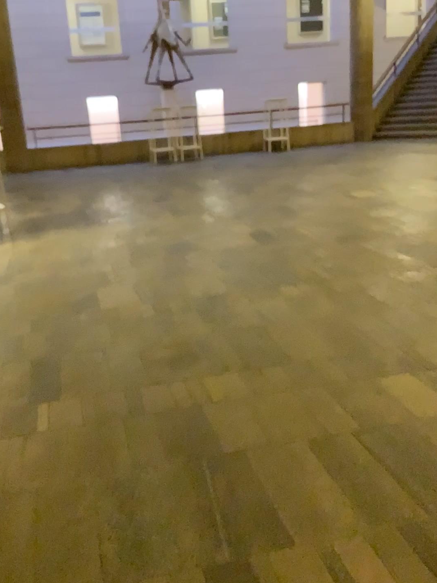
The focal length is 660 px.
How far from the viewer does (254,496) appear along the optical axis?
2382mm

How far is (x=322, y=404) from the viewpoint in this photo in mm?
3038

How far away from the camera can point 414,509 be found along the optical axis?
2.26 m

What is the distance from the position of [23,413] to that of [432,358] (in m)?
2.08

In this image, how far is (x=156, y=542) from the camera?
2.16 meters

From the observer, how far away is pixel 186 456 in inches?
105

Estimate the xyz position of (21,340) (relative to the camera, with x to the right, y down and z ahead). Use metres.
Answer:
(-1.22, 0.30, 4.07)

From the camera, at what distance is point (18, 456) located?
2724 mm

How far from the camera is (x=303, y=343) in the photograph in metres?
3.77

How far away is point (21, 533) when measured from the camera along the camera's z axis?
2240mm

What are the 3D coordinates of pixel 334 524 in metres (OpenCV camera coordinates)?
(0.38, 0.77, 2.20)

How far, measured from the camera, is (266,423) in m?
2.89

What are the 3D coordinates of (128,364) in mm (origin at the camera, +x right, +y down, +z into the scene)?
(-490, 400, 3596)
